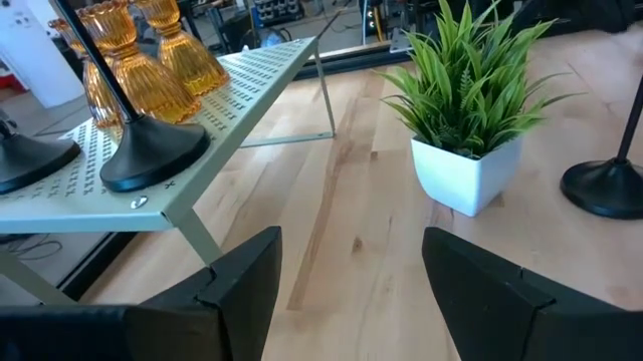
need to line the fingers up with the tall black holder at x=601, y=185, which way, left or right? right
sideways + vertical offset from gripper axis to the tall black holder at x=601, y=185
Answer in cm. right by 21.2cm / down by 3.4cm
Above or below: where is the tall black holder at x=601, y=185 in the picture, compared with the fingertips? above
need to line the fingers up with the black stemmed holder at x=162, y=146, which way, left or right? left
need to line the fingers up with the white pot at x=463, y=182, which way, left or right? right
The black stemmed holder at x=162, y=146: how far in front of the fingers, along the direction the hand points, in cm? 8.8cm
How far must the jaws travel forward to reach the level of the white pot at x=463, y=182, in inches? 6.0in
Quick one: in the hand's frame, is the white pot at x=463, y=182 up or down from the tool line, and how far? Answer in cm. down by 3.3cm
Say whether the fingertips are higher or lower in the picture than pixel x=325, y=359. higher
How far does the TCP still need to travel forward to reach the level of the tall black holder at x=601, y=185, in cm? 14.7cm
